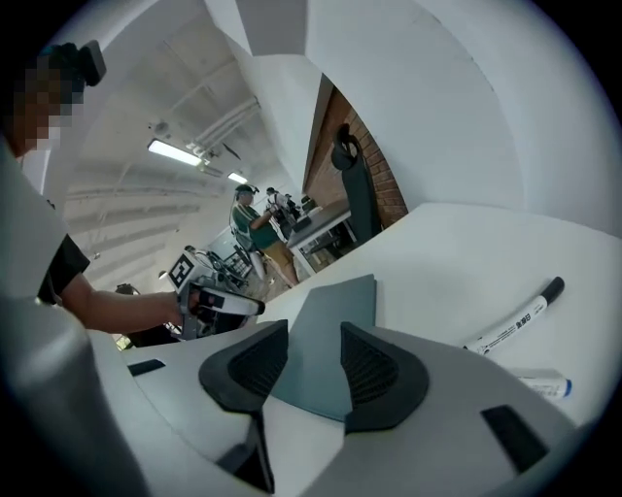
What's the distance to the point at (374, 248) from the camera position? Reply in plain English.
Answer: Measured from the camera, the point at (374, 248) is 35 cm away.
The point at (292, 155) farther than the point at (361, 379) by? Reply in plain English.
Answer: Compared with the point at (361, 379), the point at (292, 155) is farther from the lens by 205 cm.
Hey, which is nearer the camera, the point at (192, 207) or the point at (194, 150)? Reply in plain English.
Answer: Between the point at (192, 207) and the point at (194, 150), the lens is nearest to the point at (194, 150).
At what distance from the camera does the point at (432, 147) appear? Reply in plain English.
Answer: The camera is separated from the point at (432, 147) by 24 cm.
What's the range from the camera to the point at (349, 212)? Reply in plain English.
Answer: The point at (349, 212) has a depth from the camera of 112 cm.
